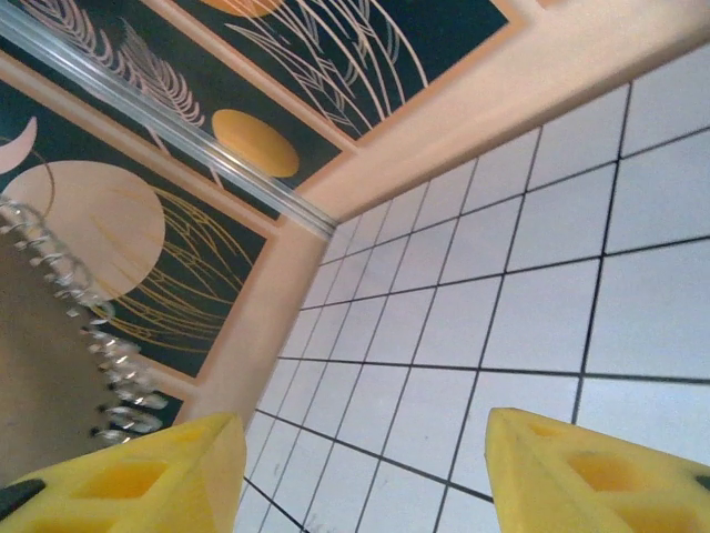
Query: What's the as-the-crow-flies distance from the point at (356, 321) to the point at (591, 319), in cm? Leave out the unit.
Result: 36.0
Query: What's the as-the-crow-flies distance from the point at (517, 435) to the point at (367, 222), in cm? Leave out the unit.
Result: 73.2
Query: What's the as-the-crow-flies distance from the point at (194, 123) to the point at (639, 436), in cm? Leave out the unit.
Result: 83.4
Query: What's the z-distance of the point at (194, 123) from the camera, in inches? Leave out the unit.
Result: 32.7
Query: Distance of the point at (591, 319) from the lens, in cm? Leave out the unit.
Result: 32.9
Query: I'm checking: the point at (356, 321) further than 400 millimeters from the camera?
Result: yes
